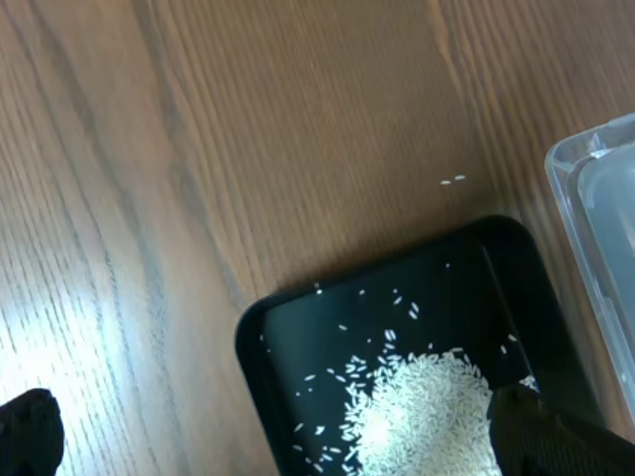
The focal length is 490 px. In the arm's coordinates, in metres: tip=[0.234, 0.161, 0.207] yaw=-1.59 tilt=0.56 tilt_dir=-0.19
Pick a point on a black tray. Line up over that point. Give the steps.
Black tray: pixel (472, 277)
Going straight down, the gripper lands at: (233, 324)
Error right in the picture ≈ 0.155 m
Error up in the picture ≈ 0.032 m
Picture right, in the arm's axes = (cos(yaw), sin(yaw)) = (cos(-1.59), sin(-1.59)) = (-0.019, -1.000)
Picture up, in the arm's axes = (-sin(yaw), cos(yaw)) = (1.000, -0.019)
Move = error right * picture right + error up * picture up = 0.155 * (-0.019, -1.000) + 0.032 * (1.000, -0.019) = (0.029, -0.156) m
New position = tip + move = (0.234, 0.161) + (0.029, -0.156) = (0.263, 0.005) m
Length of the move = sqrt(0.029^2 + (-0.156)^2) = 0.159 m
Already lined up (within 0.02 m)? 0.159 >= 0.02, so no
